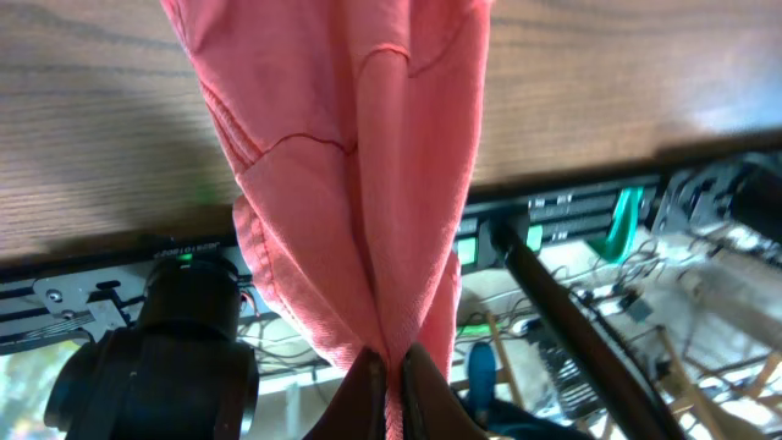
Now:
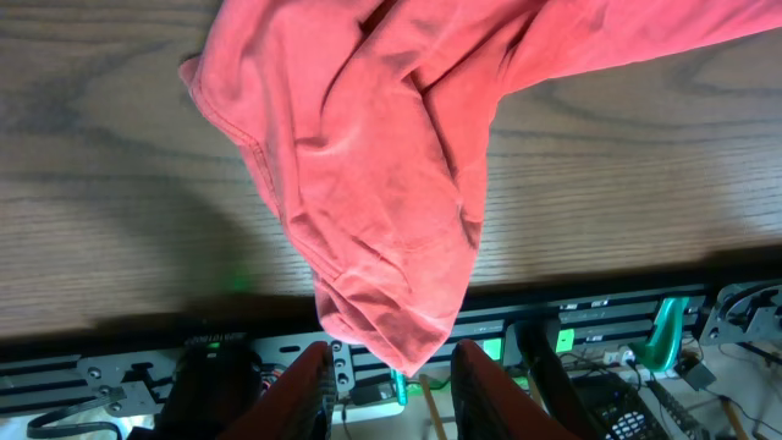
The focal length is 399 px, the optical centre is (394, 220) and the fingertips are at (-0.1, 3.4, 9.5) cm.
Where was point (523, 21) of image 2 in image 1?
out of view
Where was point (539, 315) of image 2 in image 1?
[510, 212]
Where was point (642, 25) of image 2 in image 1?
out of view
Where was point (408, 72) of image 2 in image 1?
out of view
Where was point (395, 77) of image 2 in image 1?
out of view
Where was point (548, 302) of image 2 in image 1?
[518, 197]
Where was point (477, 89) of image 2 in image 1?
out of view
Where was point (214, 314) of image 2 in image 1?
[181, 229]
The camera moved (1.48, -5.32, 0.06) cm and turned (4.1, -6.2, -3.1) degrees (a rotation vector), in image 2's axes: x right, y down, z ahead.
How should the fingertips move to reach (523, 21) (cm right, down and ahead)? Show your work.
Same point in image 1: out of view, so can't triangulate
Depth ~ 22.5 cm
Right of the camera ~ 7.4 cm
Down from the camera ~ -11.4 cm
Offset = (right, down, depth) - fingertips = (7.4, -11.4, 22.5) - (-0.1, 3.4, 9.5) = (7.5, -14.8, 13.0) cm
Between the fingers? no
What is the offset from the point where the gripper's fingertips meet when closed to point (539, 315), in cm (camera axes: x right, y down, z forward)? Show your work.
Same point in image 1: (510, 212)
Lens distortion: small
Corrected for the turn = (510, 212) rotated by (-4.1, 6.2, 3.1) degrees = (558, 249)
Parallax in y = 249 - 315 = -66 px
Pixels from centre = 249 - 220 = 29 px
Depth = (focal length * move down - pixels from centre * move ahead) / parallax = (399 * (-5.32) - 29 * 0.06) / (-66) = (-2122.68 - 1.74) / (-66) = -2124.42 / (-66) = 32.2 cm
Right of the camera = (x - centre x) * depth / focal length = (539 - 394) * 32.2 / 399 = 11.7 cm
Down from the camera = (y - centre y) * depth / focal length = (315 - 220) * 32.2 / 399 = 7.7 cm
Offset = (right, down, depth) - fingertips = (11.7, 7.7, 32.2) - (-0.1, 3.4, 9.5) = (11.8, 4.3, 22.7) cm
Between the fingers? no
